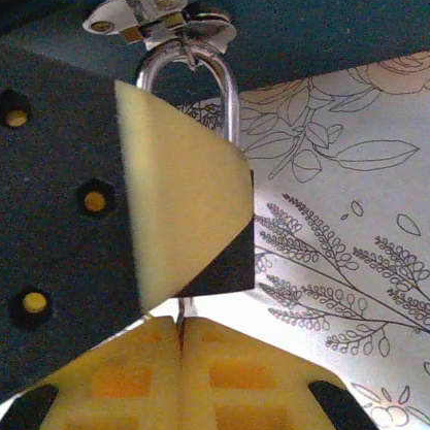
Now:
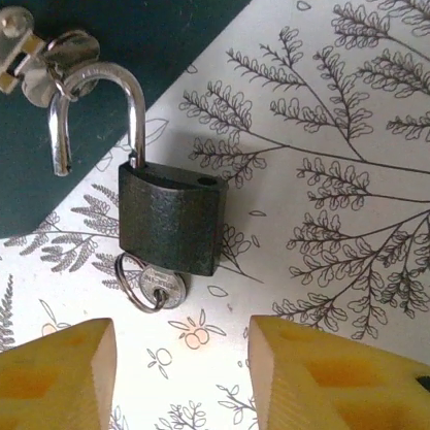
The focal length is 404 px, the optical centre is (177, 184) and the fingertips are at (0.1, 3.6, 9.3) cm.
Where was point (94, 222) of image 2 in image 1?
[274, 238]
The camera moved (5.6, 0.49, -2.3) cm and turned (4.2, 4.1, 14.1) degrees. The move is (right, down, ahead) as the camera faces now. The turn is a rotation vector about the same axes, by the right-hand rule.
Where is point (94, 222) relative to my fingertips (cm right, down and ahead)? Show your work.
In image 1: (274, 238)
Lens distortion: small
Corrected for the turn = (274, 238) rotated by (-4.2, -4.1, -14.1) degrees = (259, 245)
Disparity in x = 259 - 94 = 165 px
Pixels from centre = 259 - 177 = 82 px
Depth = (focal length * move right - pixels from centre * move ahead) / disparity = (404 * 5.6 - 82 * (-2.3)) / 165 = (2262.4 - (-188.6)) / 165 = 2451 / 165 = 14.9 cm
Right of the camera = (x - centre x) * depth / focal length = (94 - 177) * 14.9 / 404 = -3.1 cm
Down from the camera = (y - centre y) * depth / focal length = (222 - 184) * 14.9 / 404 = 1.4 cm
Offset = (right, down, depth) - fingertips = (-3.1, 1.4, 14.9) - (0.1, 3.6, 9.3) = (-3.2, -2.2, 5.6) cm
Would the fingertips close on that exact spot? no
